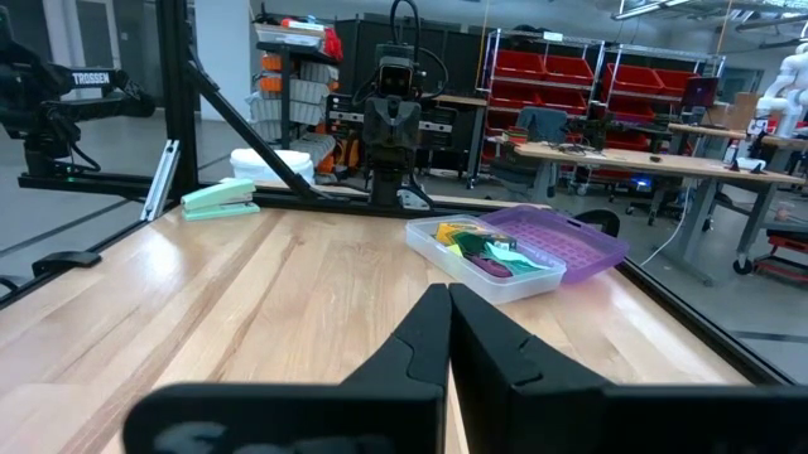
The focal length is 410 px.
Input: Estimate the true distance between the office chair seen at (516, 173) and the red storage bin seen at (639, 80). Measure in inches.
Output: 80.0 inches
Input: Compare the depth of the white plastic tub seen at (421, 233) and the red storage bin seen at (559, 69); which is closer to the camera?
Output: The white plastic tub
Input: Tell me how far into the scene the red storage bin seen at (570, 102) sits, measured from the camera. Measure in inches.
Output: 168.7 inches
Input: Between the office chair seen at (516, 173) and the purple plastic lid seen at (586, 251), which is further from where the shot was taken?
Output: The office chair
